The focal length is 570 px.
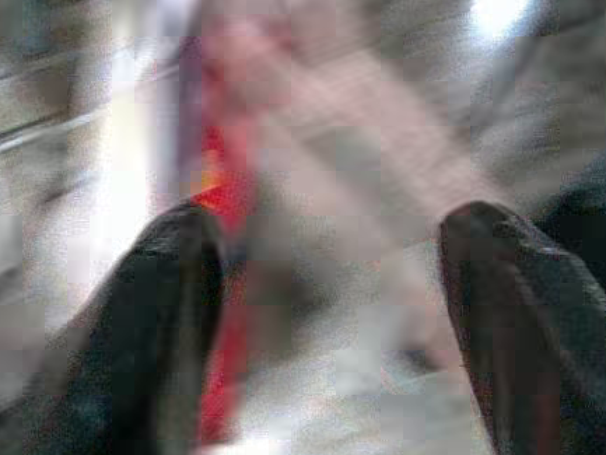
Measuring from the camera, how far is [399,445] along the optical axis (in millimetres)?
878

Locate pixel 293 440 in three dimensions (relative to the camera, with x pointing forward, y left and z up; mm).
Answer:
(862, 16, -317)

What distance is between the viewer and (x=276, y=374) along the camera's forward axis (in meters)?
0.91

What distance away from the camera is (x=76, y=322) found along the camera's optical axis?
2.60 inches

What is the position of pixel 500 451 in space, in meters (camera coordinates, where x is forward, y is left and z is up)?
(0.080, -0.027, -0.031)

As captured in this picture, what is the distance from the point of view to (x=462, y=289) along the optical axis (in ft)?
0.30

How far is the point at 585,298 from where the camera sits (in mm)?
67

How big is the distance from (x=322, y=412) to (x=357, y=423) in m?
0.06

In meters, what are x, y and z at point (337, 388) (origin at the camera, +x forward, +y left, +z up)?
(0.909, -0.054, -0.253)

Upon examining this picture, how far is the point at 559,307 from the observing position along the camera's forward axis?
66 millimetres

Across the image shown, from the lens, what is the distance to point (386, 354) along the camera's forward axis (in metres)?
0.95

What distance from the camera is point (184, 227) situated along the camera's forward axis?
8.2 centimetres

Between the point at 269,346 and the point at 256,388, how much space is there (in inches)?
2.79

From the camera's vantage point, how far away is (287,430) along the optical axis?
0.87 meters
